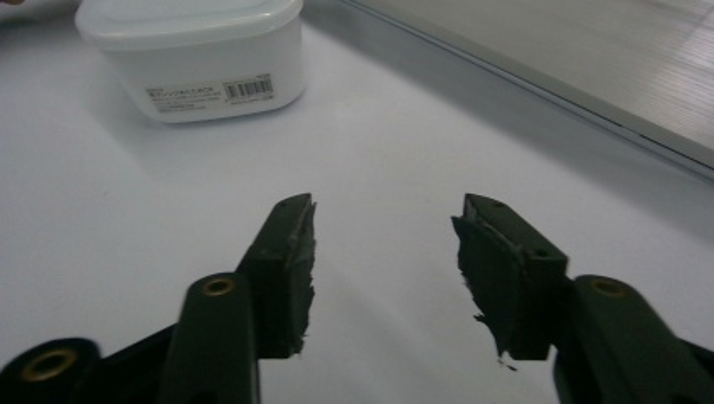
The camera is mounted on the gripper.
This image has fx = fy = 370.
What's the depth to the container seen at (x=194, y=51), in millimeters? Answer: 177mm
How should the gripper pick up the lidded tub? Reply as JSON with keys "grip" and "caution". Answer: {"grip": "hold the body by two opposite sides, below the lid rim", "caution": "use light force and don't lift by the lid, it may pop off"}
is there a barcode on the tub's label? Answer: Yes, there is one.
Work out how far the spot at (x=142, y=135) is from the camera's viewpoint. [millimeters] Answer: 219mm
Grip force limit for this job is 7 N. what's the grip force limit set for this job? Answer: The grip force limit is 7 N.
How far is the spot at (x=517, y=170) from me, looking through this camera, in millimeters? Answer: 200mm
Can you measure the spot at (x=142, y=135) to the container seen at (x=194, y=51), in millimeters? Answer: 74mm
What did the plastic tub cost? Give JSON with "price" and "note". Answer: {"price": null, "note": "can't tell the price from this photo"}
